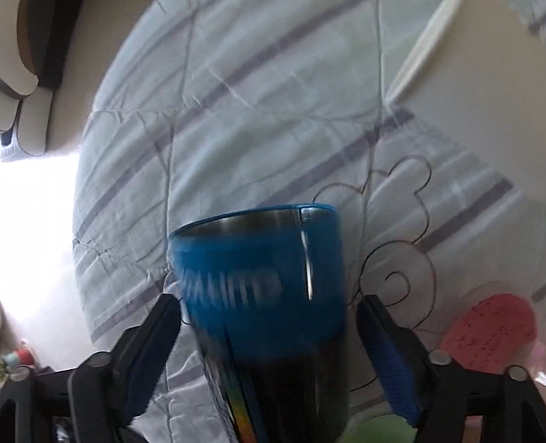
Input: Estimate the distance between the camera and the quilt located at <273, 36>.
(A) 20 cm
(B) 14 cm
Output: (B)
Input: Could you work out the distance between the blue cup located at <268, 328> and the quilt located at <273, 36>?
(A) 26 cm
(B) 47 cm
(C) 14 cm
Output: (C)
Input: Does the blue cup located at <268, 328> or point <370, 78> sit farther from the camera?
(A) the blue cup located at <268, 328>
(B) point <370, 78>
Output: (B)
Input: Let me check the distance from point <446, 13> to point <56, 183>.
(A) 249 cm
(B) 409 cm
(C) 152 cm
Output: (C)
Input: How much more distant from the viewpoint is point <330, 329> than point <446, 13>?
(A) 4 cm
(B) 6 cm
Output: (A)
